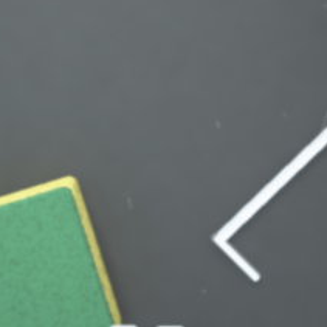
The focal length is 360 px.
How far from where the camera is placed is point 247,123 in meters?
0.161

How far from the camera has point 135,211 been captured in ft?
0.519

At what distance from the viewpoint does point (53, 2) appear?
5.58 inches

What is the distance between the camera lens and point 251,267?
166 mm

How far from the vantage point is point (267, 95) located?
160 millimetres

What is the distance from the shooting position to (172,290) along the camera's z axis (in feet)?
0.541
